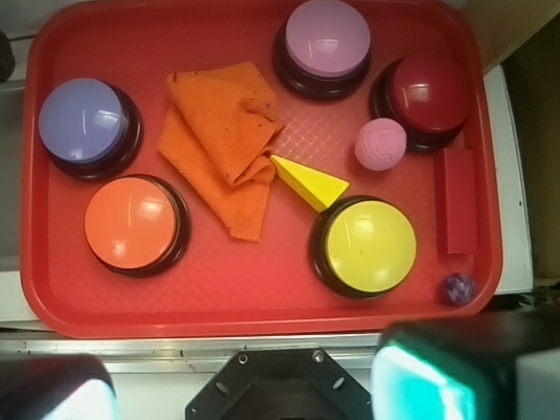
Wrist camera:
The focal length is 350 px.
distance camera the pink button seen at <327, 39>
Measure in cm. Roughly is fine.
27

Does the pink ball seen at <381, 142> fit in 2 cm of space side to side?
No.

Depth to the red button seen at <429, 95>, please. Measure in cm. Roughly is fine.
27

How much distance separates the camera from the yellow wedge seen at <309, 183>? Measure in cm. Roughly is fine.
28

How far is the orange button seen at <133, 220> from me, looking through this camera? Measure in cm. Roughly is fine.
27

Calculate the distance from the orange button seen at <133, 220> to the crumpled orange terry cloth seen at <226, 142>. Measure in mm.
96

